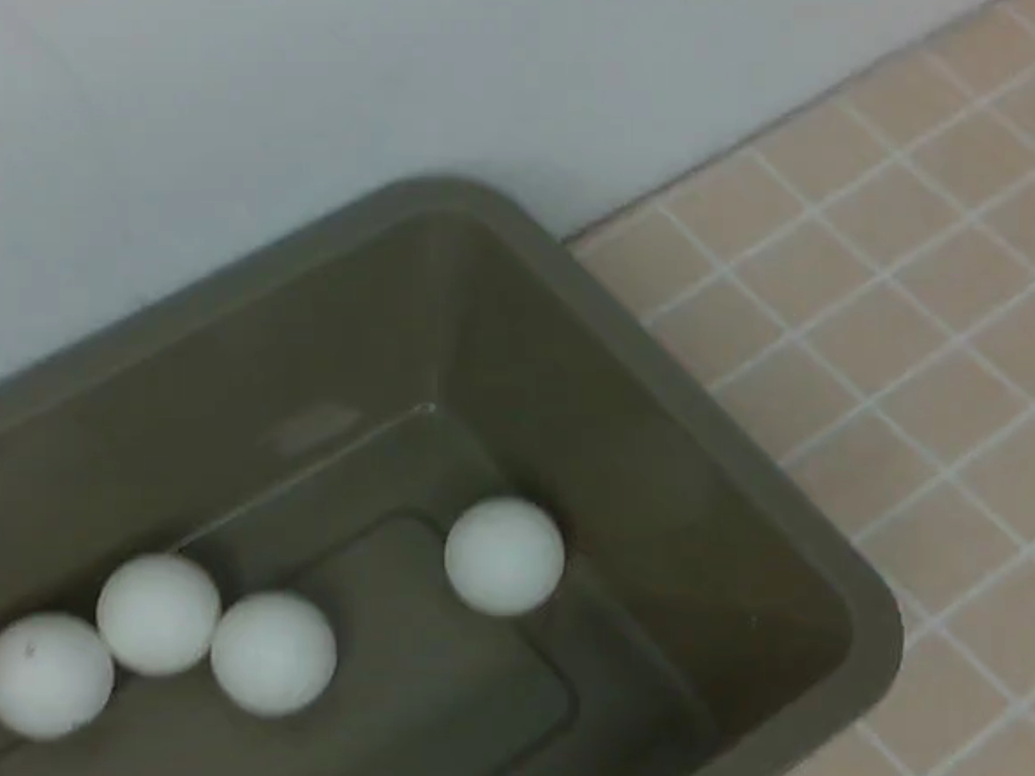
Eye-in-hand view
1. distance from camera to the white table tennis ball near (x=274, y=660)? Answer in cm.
Looks like 49.6 cm.
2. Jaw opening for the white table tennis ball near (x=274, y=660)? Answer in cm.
The white table tennis ball near (x=274, y=660): about 4.0 cm.
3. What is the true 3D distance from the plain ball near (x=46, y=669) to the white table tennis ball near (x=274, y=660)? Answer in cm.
About 7.0 cm apart.
